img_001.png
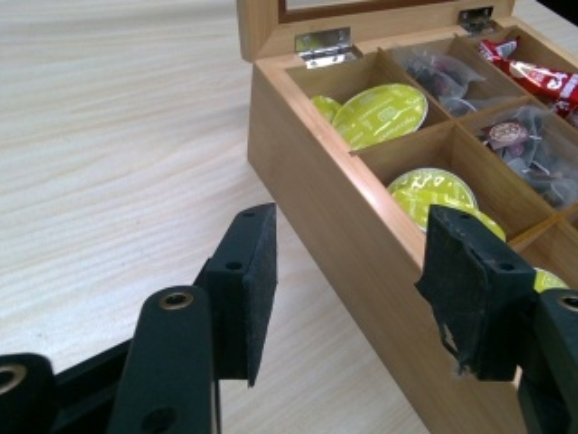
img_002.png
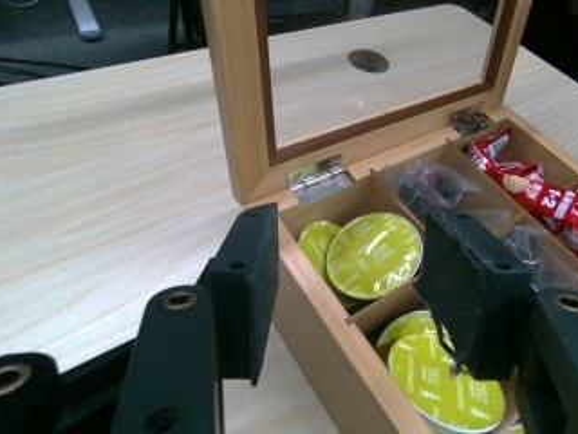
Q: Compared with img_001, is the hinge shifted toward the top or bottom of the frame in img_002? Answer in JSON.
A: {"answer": "bottom"}
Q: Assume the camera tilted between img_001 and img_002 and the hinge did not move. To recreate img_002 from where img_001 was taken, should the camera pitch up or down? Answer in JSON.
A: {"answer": "up"}
